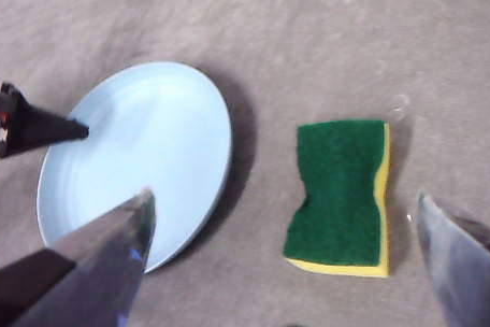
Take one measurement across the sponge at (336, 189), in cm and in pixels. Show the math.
Actual size ~ 10.3 cm
Endpoints: (336, 273), (337, 120)
Size in pixels = sqrt((337 - 336)**2 + (273 - 120)**2) = 153 px
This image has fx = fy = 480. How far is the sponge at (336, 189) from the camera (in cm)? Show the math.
Distance = focal length * actual size / size in pixels = 480 * 10.3 / 153 = 32.3 cm
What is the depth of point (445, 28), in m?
0.39
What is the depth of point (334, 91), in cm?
40.7
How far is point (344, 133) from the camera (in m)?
0.34
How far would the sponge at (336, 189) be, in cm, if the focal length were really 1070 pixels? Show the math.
Distance = focal length * actual size / size in pixels = 1070 * 10.3 / 153 = 72.0 cm
